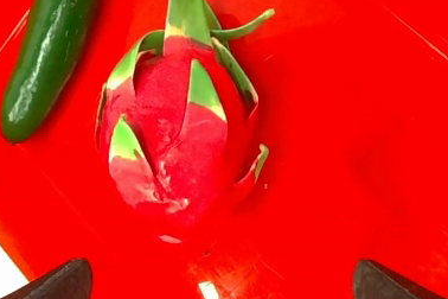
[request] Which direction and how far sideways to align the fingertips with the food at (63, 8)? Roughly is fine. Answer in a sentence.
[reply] The side offset from the fingertips to the food at (63, 8) works out to 11 cm left.
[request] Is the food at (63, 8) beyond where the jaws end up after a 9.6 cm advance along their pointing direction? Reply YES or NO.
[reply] YES
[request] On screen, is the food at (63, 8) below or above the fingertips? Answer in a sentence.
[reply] The food at (63, 8) appears above the fingertips in the 2D image.
